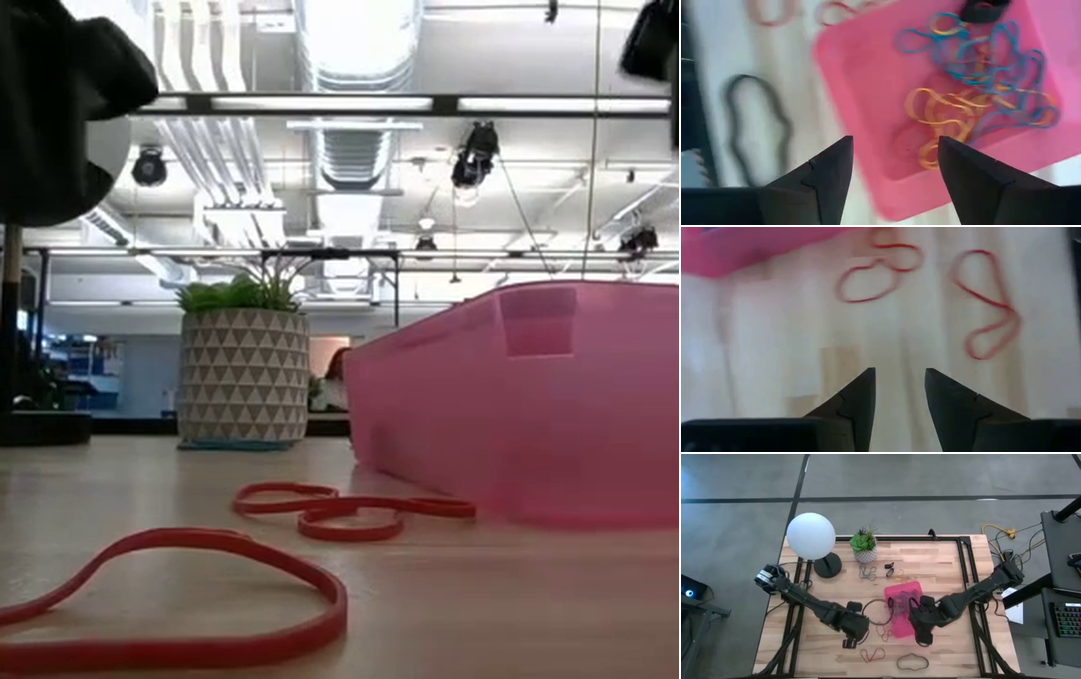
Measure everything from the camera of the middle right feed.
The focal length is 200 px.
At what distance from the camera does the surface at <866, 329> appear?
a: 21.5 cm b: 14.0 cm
a
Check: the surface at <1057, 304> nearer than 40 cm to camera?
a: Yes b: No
a
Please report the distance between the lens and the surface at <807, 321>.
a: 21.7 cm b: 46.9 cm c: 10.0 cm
a
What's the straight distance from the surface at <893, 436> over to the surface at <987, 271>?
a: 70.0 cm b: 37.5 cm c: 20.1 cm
c
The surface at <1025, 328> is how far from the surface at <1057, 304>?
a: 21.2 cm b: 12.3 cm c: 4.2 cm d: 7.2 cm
c
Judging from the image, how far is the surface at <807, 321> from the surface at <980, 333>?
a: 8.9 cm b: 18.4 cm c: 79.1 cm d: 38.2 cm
b
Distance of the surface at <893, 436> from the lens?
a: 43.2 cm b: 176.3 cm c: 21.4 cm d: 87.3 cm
c
